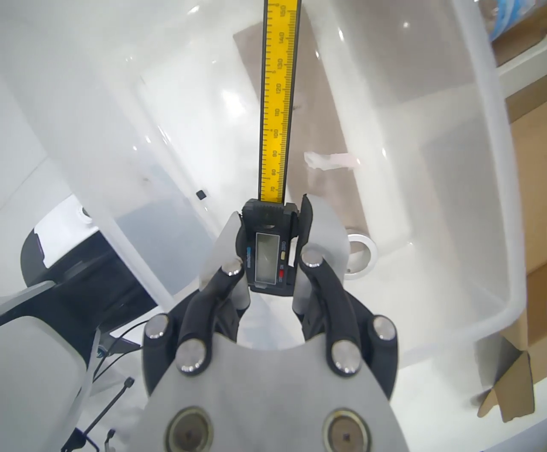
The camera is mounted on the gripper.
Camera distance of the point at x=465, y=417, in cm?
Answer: 30.1 centimeters
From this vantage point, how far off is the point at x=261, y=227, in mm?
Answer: 119 millimeters
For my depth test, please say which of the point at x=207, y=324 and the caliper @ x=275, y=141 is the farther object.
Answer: The caliper @ x=275, y=141
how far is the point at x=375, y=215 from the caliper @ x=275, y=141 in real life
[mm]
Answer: 135 millimeters
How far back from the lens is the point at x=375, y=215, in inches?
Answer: 7.7 inches
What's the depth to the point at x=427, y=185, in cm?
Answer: 18.4 centimeters
